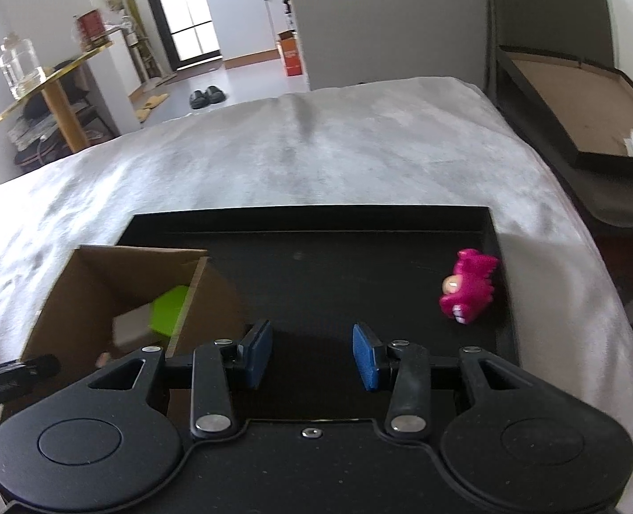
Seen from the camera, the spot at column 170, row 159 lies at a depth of 52.3 centimeters.
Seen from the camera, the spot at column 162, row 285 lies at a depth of 24.5 centimeters.
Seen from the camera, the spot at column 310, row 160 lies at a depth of 43.5 centimeters.
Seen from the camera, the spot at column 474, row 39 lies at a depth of 115.1 centimeters.
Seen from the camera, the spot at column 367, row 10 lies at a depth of 110.4 centimeters.
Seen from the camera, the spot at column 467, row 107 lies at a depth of 45.5 centimeters.
